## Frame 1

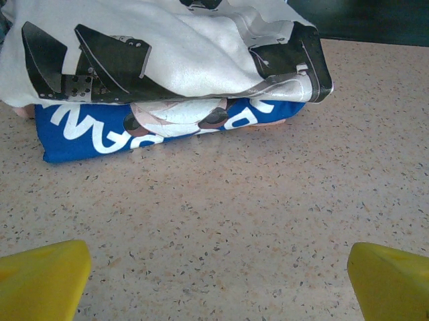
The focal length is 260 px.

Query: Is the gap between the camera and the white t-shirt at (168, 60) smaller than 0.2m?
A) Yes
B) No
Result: A
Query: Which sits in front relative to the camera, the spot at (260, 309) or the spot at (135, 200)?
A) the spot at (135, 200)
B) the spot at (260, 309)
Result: B
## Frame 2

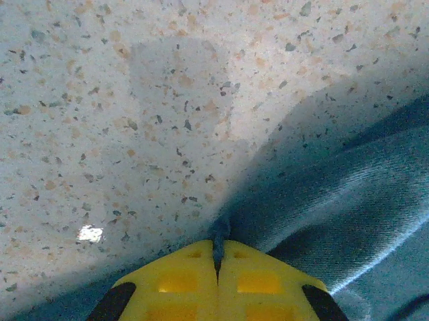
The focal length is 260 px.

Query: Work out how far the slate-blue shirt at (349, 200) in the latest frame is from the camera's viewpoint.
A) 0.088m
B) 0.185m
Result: A
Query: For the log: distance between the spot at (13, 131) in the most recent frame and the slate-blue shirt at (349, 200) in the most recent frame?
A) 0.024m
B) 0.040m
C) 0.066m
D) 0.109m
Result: D
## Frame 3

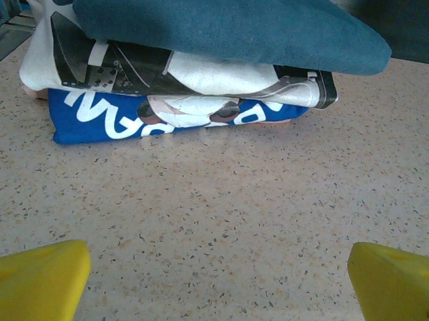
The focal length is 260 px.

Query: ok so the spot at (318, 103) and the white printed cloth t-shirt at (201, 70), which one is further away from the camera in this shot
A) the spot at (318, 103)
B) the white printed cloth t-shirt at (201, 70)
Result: A
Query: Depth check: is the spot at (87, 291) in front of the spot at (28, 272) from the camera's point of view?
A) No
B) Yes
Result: A
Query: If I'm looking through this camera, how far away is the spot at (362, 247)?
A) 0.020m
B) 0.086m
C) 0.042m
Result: B
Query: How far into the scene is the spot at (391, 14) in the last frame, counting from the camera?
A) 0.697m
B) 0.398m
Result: B
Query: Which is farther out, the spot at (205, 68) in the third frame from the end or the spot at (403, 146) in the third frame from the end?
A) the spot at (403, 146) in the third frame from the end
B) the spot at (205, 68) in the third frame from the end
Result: A
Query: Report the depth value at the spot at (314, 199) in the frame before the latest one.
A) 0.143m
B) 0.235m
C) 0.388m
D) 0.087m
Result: D
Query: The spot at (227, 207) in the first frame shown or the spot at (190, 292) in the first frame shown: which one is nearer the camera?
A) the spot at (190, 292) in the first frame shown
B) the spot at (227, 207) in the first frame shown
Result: A
